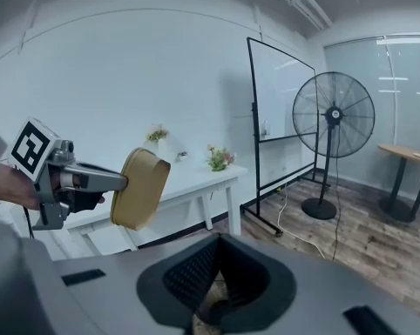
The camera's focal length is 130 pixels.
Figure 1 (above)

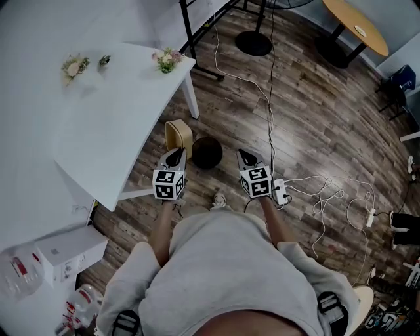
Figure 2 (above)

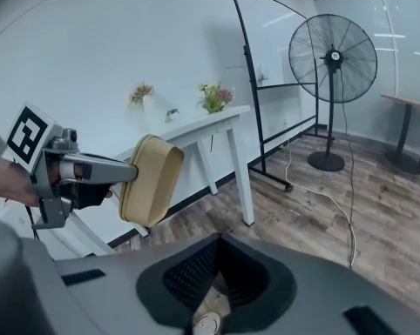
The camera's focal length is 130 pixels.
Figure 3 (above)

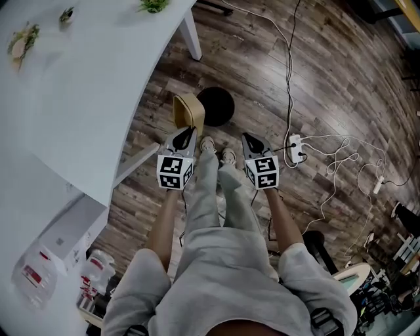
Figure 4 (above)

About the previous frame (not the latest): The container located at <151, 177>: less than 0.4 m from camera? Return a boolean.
True
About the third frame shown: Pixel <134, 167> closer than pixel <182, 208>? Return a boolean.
True
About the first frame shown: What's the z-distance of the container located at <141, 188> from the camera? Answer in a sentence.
I'd say 0.221 m.
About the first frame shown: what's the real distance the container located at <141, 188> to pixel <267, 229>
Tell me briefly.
Roughly 1.269 m.
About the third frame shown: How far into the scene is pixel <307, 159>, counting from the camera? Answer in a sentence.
It's roughly 1.242 m from the lens.
